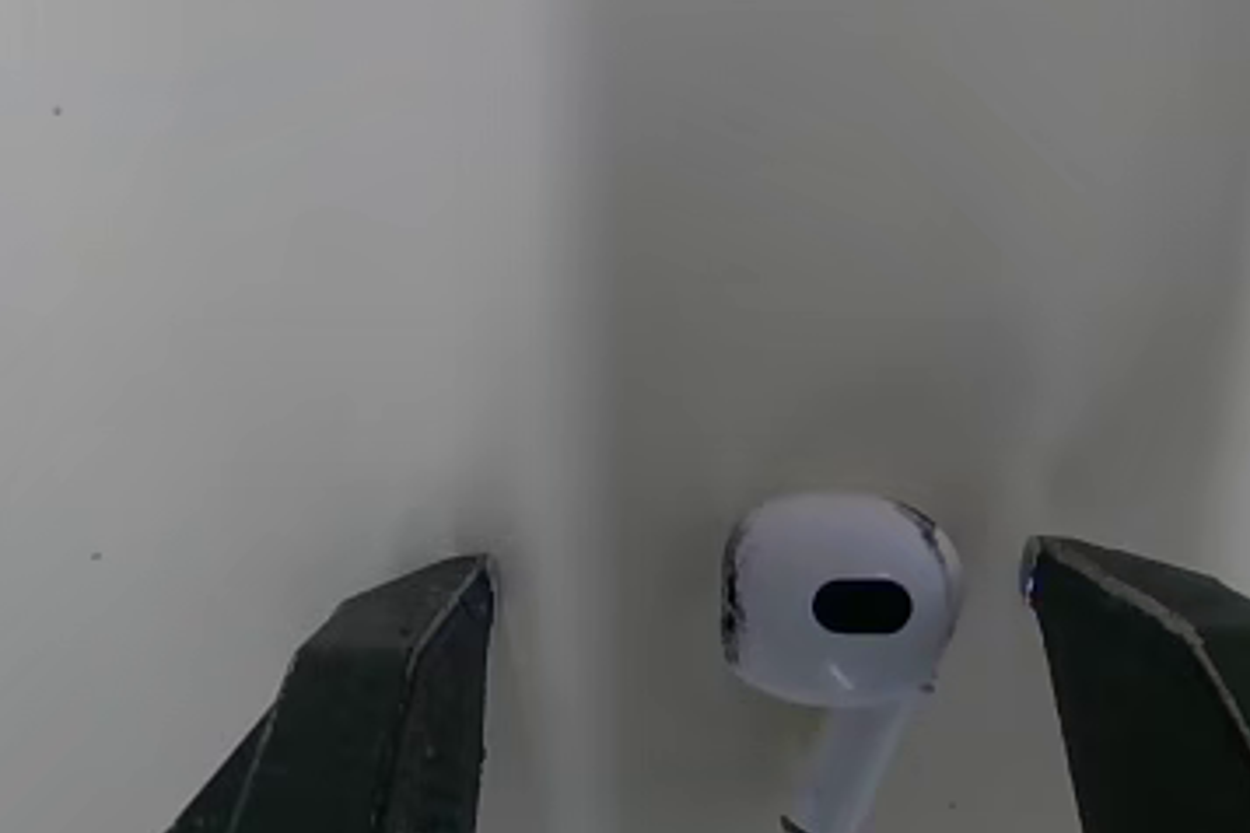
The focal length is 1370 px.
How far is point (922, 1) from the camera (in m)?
0.090
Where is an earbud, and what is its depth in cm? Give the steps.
Pixel: (842, 582)
Endpoints: (740, 673), (933, 673)
Size in the image = 933 − 740 = 193 px
Real size ≈ 1.4 cm
Depth = focal length × real size / size in the image = 1370 × 1.4 / 193 = 9.9 cm
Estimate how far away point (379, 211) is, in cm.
9.4
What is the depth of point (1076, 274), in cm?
9.7
